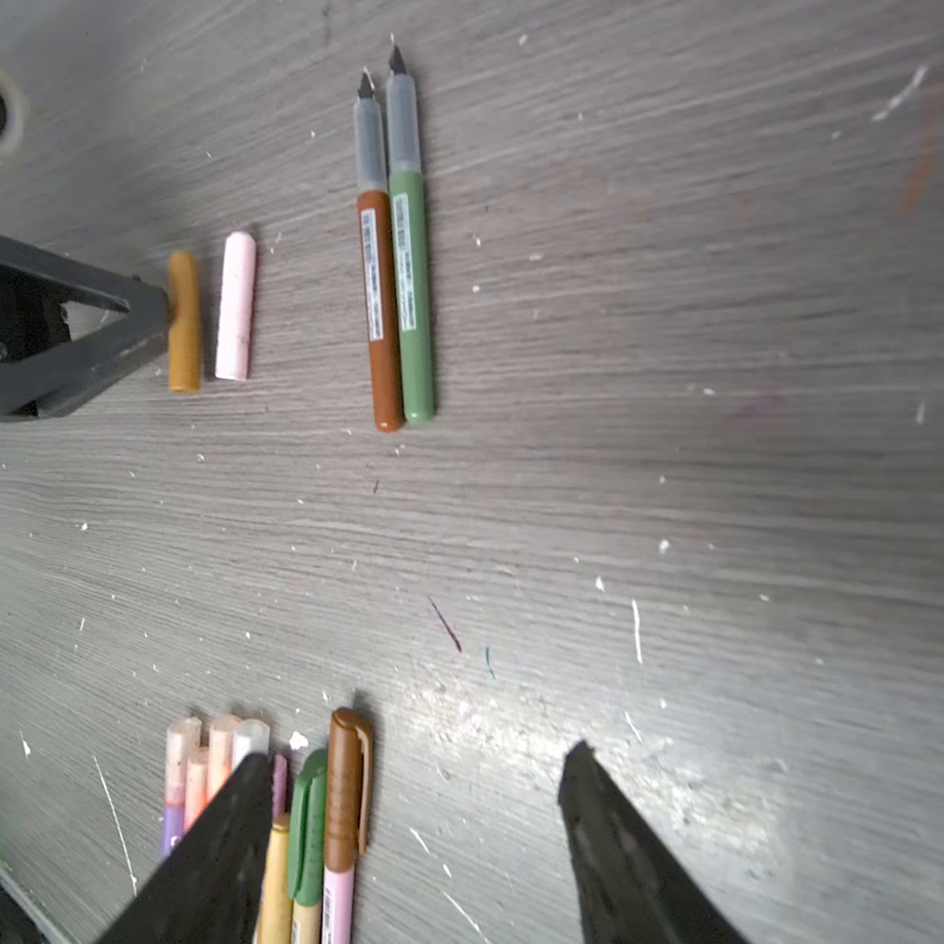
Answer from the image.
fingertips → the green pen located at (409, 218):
16 cm
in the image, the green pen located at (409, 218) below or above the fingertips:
above
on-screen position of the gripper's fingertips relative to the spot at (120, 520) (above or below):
below
